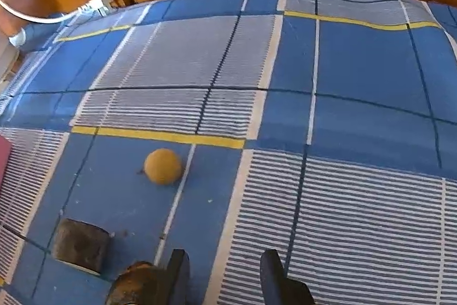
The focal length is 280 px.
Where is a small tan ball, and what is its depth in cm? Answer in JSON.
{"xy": [163, 166], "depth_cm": 17.7}
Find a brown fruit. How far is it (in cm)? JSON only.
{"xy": [133, 284], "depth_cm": 13.7}
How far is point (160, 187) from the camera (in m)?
0.19
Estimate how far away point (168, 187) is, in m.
0.19
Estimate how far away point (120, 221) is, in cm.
18.4
